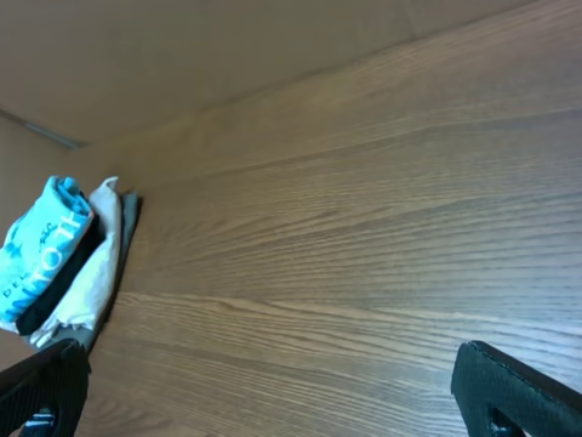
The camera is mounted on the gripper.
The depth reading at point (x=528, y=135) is 416 millimeters.
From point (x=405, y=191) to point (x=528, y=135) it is 133 millimeters.
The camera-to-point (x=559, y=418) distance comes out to 64 millimeters.
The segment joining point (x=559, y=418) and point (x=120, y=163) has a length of 911 millimeters.
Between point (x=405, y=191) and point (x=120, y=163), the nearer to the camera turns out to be point (x=405, y=191).
